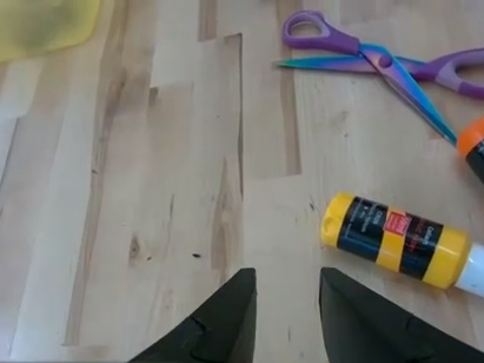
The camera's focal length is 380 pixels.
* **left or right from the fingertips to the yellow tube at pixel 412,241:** right
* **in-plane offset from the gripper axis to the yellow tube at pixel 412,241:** right by 7.4 cm, down by 2.6 cm
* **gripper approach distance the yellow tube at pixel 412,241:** 8.9 cm
